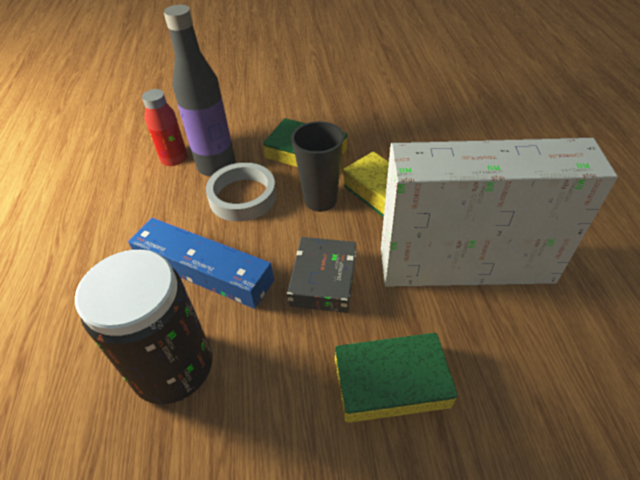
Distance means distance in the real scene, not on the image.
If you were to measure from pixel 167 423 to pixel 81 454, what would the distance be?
8.2cm

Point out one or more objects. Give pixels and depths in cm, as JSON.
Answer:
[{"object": "jar", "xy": [145, 325], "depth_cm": 37.9}, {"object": "box", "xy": [323, 275], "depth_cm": 54.4}]

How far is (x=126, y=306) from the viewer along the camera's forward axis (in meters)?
0.379

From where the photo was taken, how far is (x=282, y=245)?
613mm

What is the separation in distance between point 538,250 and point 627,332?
0.432 feet

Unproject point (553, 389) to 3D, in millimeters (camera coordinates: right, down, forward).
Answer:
(234, 150, 474)

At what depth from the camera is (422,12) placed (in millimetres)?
1048

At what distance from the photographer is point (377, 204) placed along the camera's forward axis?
633mm

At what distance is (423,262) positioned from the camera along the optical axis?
529mm

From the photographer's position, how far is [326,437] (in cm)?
45.2

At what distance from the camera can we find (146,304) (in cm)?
38.0

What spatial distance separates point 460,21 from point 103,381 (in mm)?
962

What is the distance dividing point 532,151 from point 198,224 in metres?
0.420

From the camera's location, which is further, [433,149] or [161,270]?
[433,149]

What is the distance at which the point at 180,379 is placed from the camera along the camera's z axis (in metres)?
0.450

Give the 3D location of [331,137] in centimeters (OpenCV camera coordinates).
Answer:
(1.5, -13.3, 61.1)

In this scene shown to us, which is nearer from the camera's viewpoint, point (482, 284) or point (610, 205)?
point (482, 284)

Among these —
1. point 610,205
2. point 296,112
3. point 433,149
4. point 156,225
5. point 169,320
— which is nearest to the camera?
point 169,320
